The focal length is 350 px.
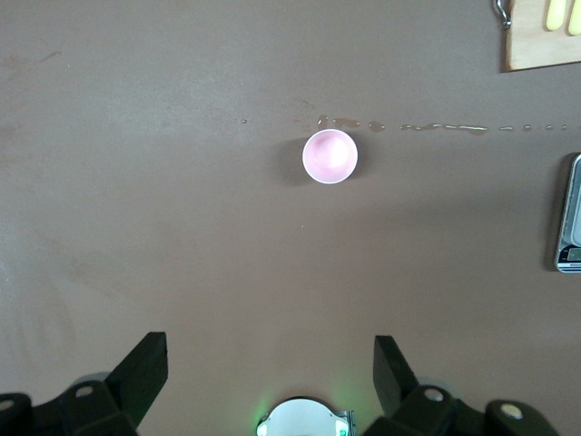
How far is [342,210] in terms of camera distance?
603 millimetres

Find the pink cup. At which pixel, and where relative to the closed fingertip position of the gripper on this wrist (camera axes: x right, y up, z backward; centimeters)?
(330, 155), offset (7.0, 16.8, -40.1)

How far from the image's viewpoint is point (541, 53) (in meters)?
0.508

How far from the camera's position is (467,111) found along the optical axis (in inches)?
21.61

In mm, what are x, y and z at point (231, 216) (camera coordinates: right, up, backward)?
(-107, 9, -616)

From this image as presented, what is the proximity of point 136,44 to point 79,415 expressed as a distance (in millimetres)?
589

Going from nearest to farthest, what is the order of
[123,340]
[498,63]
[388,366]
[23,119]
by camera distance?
1. [388,366]
2. [498,63]
3. [23,119]
4. [123,340]

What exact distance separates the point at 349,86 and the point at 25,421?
0.548 meters

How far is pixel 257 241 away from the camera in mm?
626

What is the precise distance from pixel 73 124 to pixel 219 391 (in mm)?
573

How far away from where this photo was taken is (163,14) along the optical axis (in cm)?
53.2

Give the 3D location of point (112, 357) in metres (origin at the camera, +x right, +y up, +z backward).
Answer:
(-0.369, -0.276, -0.711)

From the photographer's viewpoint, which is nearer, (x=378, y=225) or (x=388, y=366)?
(x=388, y=366)

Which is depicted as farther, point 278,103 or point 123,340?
point 123,340

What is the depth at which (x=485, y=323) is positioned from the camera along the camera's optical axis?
0.648 meters

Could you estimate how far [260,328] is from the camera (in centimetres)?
67.4

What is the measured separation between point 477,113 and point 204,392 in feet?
2.388

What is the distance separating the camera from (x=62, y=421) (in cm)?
9.6
